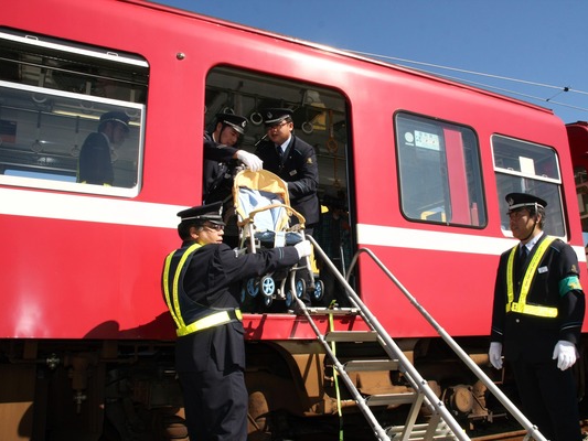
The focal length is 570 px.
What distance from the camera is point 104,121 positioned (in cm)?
380

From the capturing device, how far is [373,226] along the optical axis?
4549mm

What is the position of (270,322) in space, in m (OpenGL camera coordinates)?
(-0.16, -0.71, -3.93)

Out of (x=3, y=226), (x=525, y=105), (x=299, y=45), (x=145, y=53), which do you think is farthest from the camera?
(x=525, y=105)

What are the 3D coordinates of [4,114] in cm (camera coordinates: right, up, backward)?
(-178, 65, -353)

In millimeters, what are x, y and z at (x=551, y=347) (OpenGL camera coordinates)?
(1677, -832, -3668)

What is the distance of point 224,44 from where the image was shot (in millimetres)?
4329

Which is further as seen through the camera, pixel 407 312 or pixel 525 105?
pixel 525 105

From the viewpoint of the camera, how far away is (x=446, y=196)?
5033 millimetres

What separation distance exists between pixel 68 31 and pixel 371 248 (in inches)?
104

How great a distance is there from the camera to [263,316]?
3.90 meters

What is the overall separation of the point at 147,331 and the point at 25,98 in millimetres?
1649

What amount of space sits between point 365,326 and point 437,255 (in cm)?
98

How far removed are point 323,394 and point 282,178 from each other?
5.92 feet

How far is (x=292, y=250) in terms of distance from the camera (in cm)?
366

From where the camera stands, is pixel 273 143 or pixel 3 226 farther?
pixel 273 143

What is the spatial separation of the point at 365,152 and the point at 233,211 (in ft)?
3.96

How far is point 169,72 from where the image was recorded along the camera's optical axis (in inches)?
159

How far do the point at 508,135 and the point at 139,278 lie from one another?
12.5ft

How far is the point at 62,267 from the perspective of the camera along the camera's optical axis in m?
3.46

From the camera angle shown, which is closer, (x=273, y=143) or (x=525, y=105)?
(x=273, y=143)

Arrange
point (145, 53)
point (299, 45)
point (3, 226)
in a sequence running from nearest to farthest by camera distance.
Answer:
point (3, 226) < point (145, 53) < point (299, 45)

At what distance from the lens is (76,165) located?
3.67 metres
